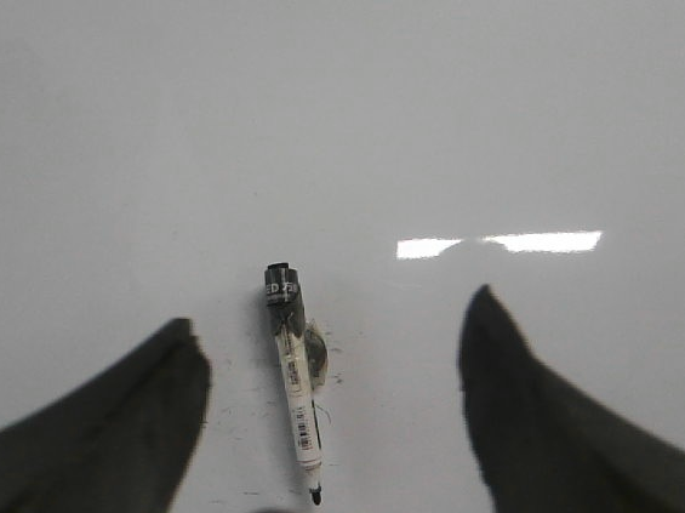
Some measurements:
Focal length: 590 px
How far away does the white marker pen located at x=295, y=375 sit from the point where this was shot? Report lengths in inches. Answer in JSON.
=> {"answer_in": 14}
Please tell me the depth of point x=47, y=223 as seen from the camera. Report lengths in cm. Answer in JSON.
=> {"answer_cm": 38}
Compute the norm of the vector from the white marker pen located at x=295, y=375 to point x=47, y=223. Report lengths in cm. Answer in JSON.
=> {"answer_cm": 19}
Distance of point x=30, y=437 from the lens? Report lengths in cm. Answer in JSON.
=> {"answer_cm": 8}
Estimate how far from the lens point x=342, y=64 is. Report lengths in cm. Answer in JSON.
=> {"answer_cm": 38}
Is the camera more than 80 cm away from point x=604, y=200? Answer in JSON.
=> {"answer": false}
